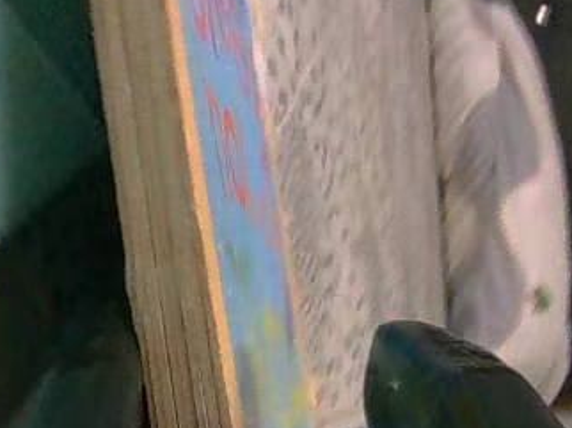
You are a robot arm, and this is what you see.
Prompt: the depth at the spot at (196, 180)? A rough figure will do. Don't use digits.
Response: Three inches.

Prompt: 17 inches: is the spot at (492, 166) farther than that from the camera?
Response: Yes.

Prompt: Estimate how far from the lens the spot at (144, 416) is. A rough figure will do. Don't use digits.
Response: Three inches.

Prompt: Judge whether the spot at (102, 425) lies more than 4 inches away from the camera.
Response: No.

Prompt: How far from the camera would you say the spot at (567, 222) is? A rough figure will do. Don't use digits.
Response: Forty-two inches.

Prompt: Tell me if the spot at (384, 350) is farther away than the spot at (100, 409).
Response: Yes.

